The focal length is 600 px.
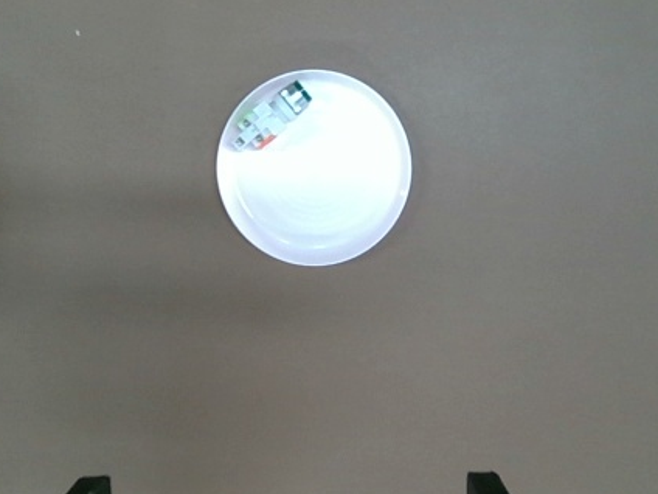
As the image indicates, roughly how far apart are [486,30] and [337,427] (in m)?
0.426

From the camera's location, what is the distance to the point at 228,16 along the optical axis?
1.856 ft

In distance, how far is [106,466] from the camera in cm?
65.0

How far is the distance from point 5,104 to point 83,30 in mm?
106

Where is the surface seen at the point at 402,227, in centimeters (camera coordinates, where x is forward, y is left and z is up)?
(60.0, -7.3, 1.9)

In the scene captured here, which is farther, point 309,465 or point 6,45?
point 309,465

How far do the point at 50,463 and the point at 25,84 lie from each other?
401mm

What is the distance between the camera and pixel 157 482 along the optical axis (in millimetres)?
653

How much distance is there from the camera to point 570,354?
2.040 feet

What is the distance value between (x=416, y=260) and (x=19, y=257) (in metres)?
0.404

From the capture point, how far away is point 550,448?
64.1 centimetres

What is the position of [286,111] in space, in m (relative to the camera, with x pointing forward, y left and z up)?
(0.556, 0.039, 0.124)

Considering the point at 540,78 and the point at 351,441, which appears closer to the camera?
the point at 540,78

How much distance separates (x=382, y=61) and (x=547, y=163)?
188mm

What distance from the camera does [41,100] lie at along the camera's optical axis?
581 millimetres

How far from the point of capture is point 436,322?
61.7cm

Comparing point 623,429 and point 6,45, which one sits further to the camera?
point 623,429

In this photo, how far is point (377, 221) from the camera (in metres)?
0.590

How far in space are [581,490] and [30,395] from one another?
609 mm

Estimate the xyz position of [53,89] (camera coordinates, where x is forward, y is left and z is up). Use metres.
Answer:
(0.579, 0.265, 0.151)

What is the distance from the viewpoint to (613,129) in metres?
0.580
